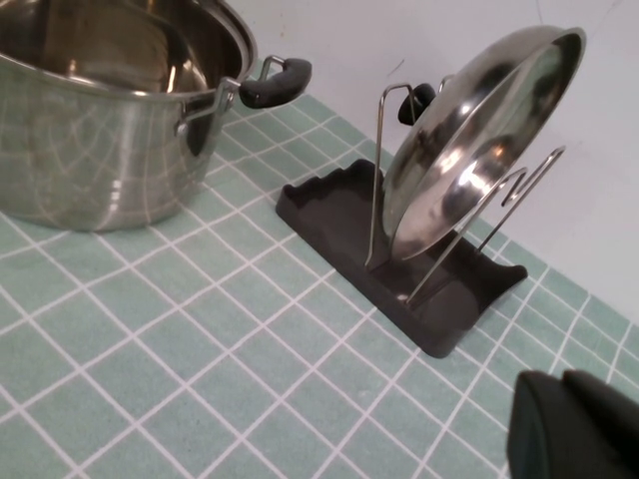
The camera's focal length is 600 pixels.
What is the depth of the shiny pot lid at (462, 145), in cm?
39.6
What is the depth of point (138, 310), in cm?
41.0
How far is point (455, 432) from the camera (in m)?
0.44
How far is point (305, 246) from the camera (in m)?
0.52
